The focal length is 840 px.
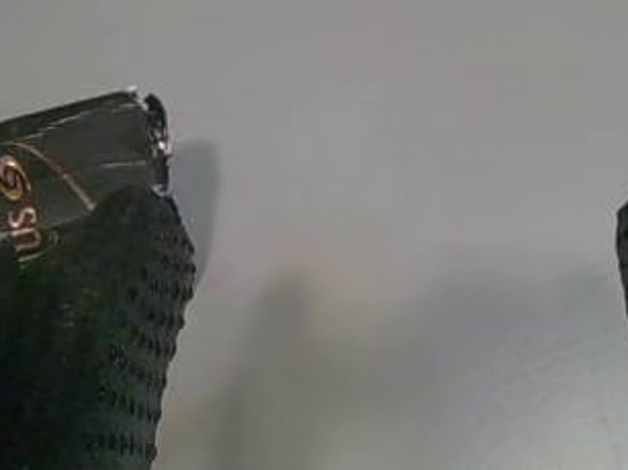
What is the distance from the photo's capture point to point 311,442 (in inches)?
6.31

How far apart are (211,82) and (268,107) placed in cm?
2.0

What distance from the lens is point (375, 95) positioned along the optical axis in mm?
231

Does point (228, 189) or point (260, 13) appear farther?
point (260, 13)

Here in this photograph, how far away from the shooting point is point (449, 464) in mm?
156

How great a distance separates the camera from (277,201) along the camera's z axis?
0.668 feet

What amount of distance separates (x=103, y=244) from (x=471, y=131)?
15.2cm

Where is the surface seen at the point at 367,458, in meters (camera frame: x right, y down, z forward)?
(0.010, 0.041, 0.158)

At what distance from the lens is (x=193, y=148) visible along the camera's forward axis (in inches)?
8.58

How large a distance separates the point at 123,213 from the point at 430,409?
91 mm

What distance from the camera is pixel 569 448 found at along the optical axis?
0.518ft

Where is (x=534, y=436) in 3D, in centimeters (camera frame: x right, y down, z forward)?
(4.2, 3.8, 16.0)

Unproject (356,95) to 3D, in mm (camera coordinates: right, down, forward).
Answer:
(12, -39, 231)

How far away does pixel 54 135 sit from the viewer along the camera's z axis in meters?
0.171

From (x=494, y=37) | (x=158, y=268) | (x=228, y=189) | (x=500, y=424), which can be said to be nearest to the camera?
(x=158, y=268)

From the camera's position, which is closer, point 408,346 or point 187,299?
point 187,299

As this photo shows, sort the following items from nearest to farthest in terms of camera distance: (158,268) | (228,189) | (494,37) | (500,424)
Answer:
(158,268)
(500,424)
(228,189)
(494,37)

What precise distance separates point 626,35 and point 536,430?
0.143 meters

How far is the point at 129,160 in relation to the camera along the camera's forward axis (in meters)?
0.170

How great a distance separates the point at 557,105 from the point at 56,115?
0.133m

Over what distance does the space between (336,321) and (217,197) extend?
48mm

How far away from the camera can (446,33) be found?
0.824 feet

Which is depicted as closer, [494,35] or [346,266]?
[346,266]
